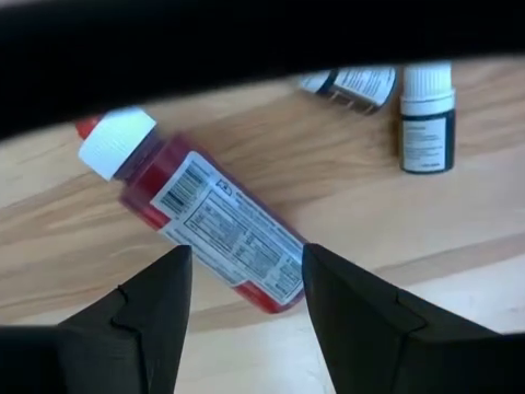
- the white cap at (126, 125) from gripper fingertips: 6 cm.
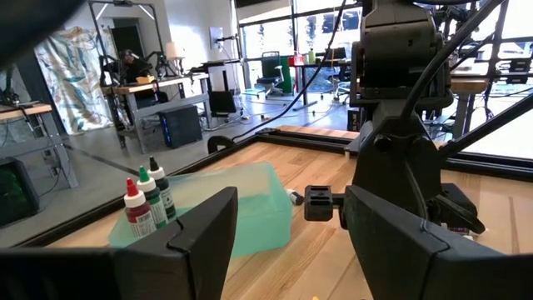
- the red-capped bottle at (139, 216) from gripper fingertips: 35 cm.
